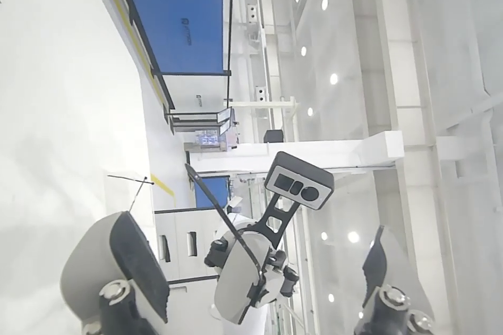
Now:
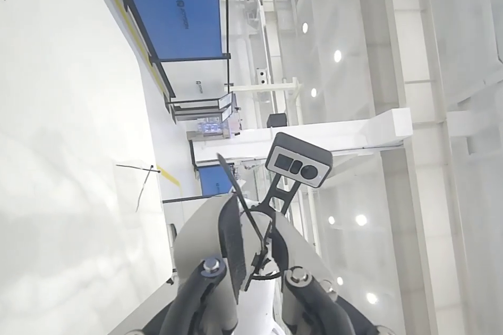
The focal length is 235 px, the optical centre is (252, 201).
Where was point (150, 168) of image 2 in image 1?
[144, 180]
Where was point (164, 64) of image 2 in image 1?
[165, 77]
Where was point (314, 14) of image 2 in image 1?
[312, 39]
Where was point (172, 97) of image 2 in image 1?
[172, 109]
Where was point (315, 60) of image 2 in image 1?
[312, 81]
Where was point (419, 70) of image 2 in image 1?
[411, 96]
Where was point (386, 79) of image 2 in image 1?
[380, 103]
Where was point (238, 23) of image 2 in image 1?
[240, 43]
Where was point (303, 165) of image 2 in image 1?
[304, 186]
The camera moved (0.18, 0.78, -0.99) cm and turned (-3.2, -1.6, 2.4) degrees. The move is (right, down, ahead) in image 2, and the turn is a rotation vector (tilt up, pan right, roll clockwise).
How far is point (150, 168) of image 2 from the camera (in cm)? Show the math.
In image 1: (144, 180)
Lens distortion: small
Without the rotation = (144, 180) rotated by (3.2, 1.6, -2.4) degrees = (150, 171)
Shift in y = 171 − 168 = 3 px, too small to triangulate
Estimated depth ≈ 62.8 cm
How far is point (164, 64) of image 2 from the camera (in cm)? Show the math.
In image 1: (165, 77)
Lens distortion: small
Without the rotation = (165, 77) rotated by (3.2, 1.6, -2.4) degrees = (164, 65)
Shift in y = 65 − 64 = 1 px, too small to triangulate
Estimated depth ≈ 234.1 cm
